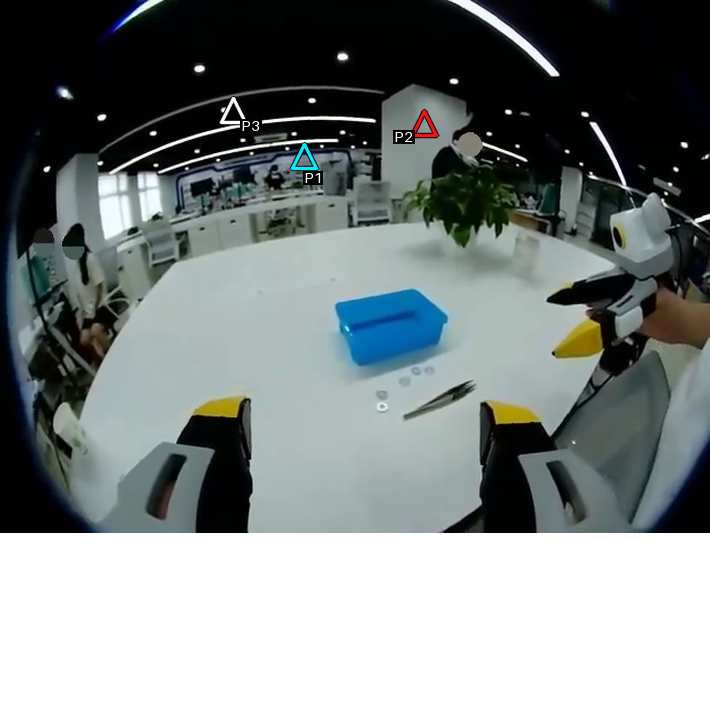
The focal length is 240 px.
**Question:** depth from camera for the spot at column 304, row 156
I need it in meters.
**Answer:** 4.66 m

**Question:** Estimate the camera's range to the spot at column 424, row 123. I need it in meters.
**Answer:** 2.56 m

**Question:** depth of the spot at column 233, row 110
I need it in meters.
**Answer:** 2.74 m

